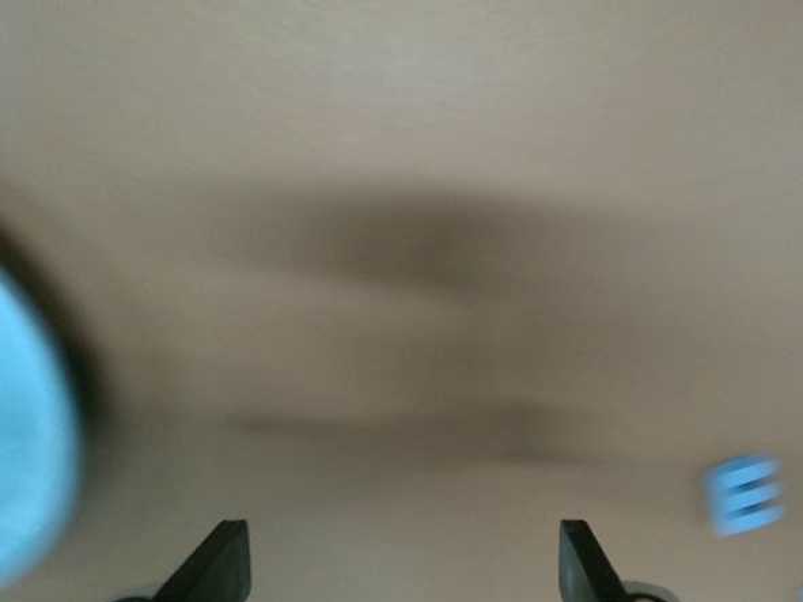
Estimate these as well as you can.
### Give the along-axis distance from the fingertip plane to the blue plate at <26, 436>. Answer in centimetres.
~4.7 cm.

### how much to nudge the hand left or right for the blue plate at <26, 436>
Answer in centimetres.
15.5 cm left.

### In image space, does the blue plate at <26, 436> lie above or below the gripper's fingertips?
Above.

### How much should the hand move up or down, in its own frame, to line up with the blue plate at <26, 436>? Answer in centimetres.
1.6 cm up.

